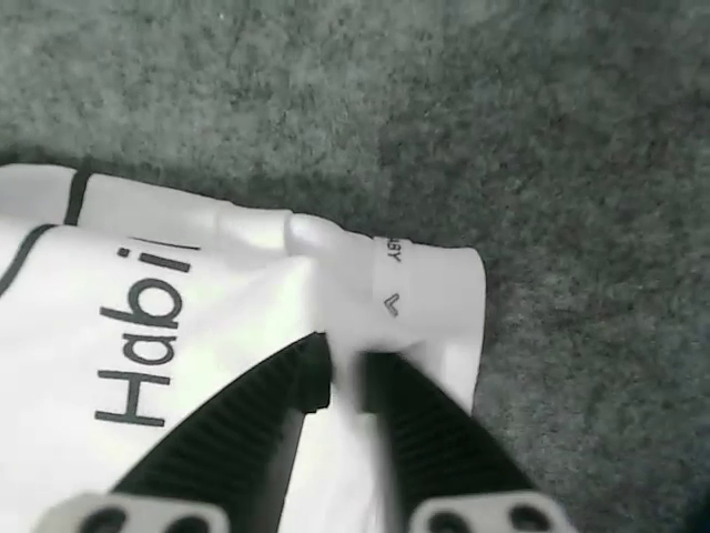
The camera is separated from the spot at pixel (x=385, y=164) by 13.9 centimeters.
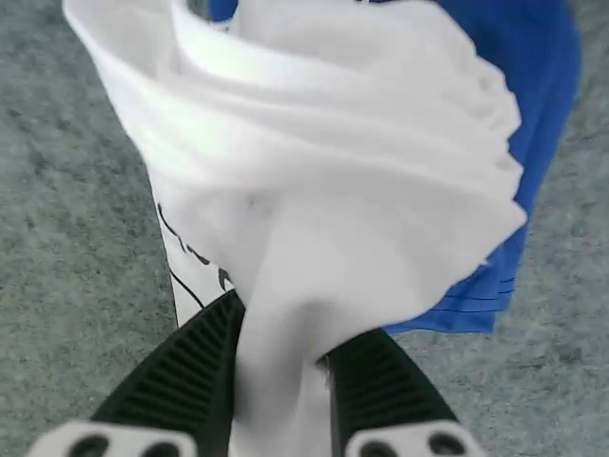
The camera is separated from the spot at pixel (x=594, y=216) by 22.8 centimeters.
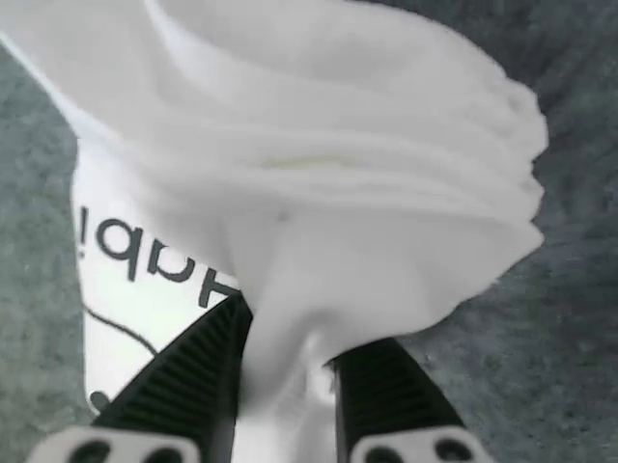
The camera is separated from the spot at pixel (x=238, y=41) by 11.9 centimeters.
